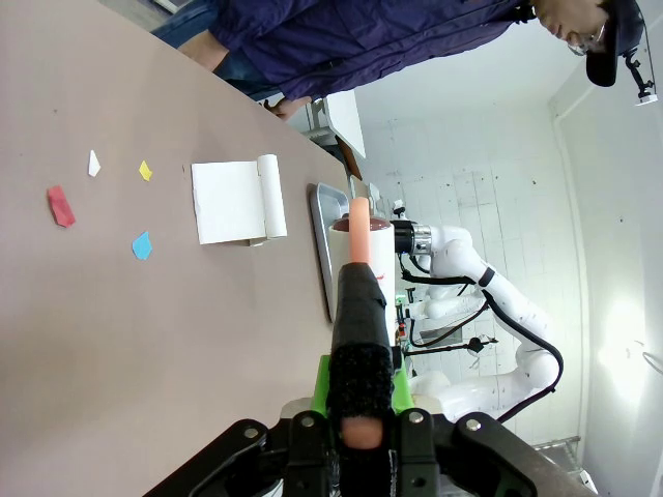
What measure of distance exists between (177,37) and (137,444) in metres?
0.699

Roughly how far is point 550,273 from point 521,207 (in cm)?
81.3

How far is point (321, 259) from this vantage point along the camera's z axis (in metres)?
0.894

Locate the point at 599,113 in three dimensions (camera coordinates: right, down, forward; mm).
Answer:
(2438, -1287, 2648)

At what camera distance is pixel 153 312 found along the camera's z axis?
1.161ft

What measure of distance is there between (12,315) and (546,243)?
4.404 metres

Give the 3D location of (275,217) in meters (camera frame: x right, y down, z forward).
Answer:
(-0.072, -0.047, 0.475)

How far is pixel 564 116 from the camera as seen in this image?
3.406 metres

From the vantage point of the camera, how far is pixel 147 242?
0.359 m

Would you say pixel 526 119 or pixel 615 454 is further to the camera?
pixel 526 119

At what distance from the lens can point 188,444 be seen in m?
0.357

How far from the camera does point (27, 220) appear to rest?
0.222 m

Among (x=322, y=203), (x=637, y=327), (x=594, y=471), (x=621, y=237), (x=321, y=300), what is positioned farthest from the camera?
(x=594, y=471)

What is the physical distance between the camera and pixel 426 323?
2.609 meters

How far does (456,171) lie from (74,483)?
4.371 meters

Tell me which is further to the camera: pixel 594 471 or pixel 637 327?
pixel 594 471

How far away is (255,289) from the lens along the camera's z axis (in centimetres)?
56.9

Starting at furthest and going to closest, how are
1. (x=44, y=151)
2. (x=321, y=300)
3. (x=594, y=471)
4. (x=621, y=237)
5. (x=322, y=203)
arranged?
(x=594, y=471) > (x=621, y=237) > (x=322, y=203) > (x=321, y=300) > (x=44, y=151)

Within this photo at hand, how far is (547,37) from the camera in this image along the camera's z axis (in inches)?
100.85

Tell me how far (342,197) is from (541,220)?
3518 mm

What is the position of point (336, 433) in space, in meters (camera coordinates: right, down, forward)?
(0.001, 0.050, 0.099)

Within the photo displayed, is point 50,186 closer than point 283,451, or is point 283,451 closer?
point 283,451

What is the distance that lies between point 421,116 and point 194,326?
4.373 meters
